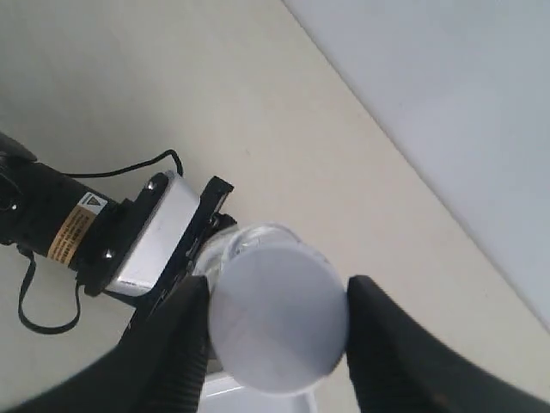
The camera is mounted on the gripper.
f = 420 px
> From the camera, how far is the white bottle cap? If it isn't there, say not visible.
9.8 centimeters or so.
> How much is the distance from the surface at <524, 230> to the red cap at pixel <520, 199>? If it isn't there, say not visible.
not visible
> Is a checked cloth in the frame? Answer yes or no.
No.
